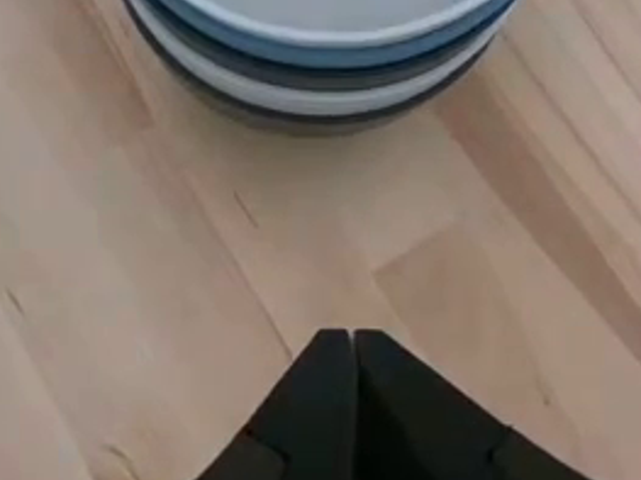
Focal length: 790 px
Would you say the spot at x=417, y=98 or the spot at x=281, y=144 is farther from the camera?
1) the spot at x=417, y=98 2) the spot at x=281, y=144
2) the spot at x=281, y=144
Length of the straight line joining the spot at x=281, y=144 and the spot at x=417, y=98?
1) 33.2 cm 2) 9.1 cm 3) 17.3 cm
2) 9.1 cm
Measure the spot at x=96, y=383 to the spot at x=452, y=313, straight line.
1) 14.9 cm 2) 9.8 cm 3) 34.7 cm 4) 22.8 cm
1) 14.9 cm
i need the depth for the spot at x=622, y=386
1) 33.8 cm 2) 67.8 cm 3) 16.9 cm
1) 33.8 cm
depth of the spot at x=6, y=37
1) 67.9 cm 2) 8.7 cm 3) 34.3 cm 4) 17.3 cm
3) 34.3 cm
Please tell me the depth of the spot at x=10, y=222 as seen from the camera.
1) 213.4 cm 2) 60.9 cm 3) 32.5 cm 4) 114.0 cm
3) 32.5 cm
How far away does the spot at x=452, y=313 sit from the point where this was shot?
1) 7.0 cm 2) 15.3 cm 3) 33.7 cm
3) 33.7 cm
From the spot at x=6, y=37, how far is the spot at x=622, y=386?
1) 54.7 cm 2) 17.1 cm 3) 30.6 cm
3) 30.6 cm
